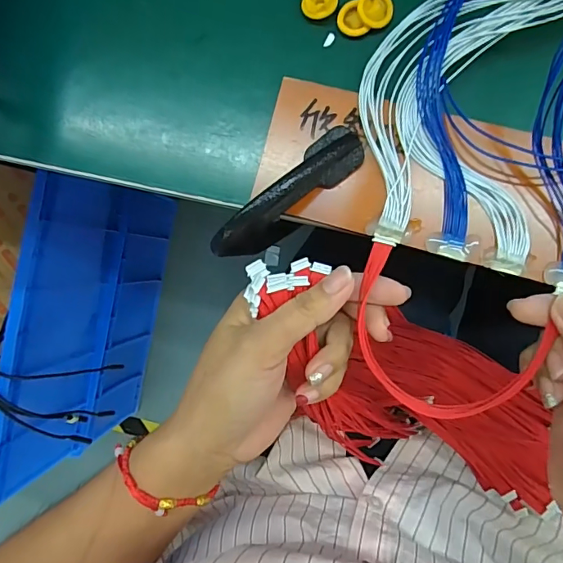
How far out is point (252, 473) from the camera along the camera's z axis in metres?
0.368

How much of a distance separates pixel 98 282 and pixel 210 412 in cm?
64.8

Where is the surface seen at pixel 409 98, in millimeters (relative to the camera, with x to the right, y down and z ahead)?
(69, -99, 249)

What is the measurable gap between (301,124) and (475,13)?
4.13 inches

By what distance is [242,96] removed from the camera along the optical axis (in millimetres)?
277

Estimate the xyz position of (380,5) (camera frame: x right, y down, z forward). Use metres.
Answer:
(0.055, -0.153, 0.256)

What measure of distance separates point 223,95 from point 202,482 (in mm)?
233

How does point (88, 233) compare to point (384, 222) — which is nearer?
point (384, 222)

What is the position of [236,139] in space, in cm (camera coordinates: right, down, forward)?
(-2.7, -8.5, 27.9)

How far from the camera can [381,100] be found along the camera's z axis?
0.831ft

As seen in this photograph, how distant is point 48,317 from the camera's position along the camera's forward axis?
2.322 feet

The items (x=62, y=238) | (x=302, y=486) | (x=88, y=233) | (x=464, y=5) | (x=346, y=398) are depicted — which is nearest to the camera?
(x=464, y=5)

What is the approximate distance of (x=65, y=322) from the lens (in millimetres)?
756

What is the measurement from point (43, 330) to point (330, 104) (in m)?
0.607

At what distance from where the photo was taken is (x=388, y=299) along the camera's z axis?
0.257m

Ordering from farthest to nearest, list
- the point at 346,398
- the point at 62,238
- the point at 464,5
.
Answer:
the point at 62,238
the point at 346,398
the point at 464,5

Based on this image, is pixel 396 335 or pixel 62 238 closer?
pixel 396 335

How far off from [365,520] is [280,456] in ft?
0.265

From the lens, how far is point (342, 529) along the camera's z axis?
1.046 feet

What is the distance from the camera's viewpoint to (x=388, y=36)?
10.10 inches

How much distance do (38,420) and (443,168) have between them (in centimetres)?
69.8

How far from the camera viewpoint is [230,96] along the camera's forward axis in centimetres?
27.8
